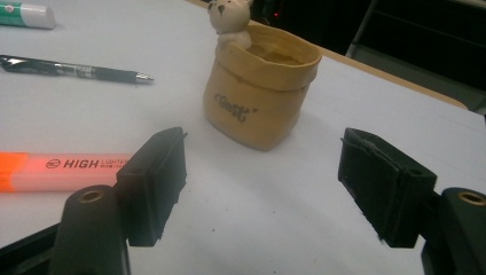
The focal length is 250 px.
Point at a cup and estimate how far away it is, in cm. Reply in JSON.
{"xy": [260, 95], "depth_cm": 17.8}
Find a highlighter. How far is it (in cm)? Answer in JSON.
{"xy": [62, 170], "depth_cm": 14.4}
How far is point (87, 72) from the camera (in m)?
0.241
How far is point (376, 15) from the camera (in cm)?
140.6
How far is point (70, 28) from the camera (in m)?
0.325
